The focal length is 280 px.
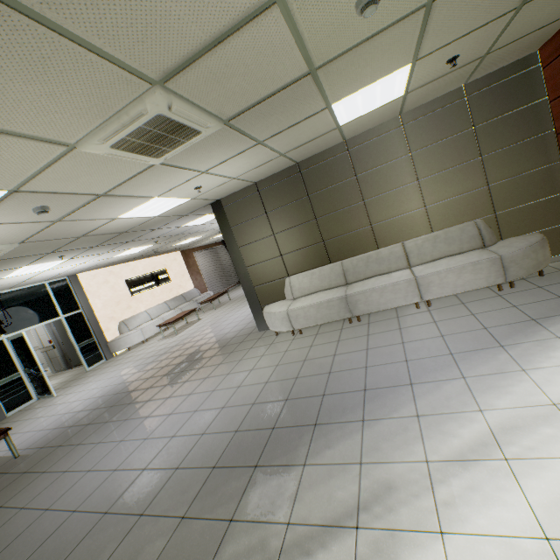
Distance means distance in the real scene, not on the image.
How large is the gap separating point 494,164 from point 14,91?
611 cm

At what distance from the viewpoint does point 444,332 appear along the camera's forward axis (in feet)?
12.5

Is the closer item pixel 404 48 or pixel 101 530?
pixel 101 530

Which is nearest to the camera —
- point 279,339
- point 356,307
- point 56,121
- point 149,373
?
point 56,121

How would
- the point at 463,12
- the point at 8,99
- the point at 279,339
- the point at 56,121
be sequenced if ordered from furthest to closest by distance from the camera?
the point at 279,339 > the point at 463,12 > the point at 56,121 > the point at 8,99

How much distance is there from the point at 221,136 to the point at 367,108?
2.27 m

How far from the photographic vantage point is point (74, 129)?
221 centimetres

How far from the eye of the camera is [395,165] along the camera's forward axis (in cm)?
520

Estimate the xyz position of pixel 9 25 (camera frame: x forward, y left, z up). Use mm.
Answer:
(1314, 1271, 1193)

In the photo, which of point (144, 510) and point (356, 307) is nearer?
point (144, 510)

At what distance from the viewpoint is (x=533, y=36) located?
3637 millimetres

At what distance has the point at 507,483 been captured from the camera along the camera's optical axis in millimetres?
1776

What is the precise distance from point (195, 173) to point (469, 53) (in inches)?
153

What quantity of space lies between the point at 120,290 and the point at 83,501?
969 cm

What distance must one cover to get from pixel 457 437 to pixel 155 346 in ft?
30.5

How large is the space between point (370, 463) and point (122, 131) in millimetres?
3432

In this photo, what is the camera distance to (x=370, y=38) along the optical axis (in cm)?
243

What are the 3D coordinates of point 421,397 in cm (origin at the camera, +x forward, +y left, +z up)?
(278, -140, -117)

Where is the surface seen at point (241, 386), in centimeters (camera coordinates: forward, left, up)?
(440, 61, -167)

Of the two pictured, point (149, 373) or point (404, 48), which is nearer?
point (404, 48)

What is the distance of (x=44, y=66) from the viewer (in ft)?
5.19

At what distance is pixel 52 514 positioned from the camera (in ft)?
9.88

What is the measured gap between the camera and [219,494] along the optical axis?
249 cm
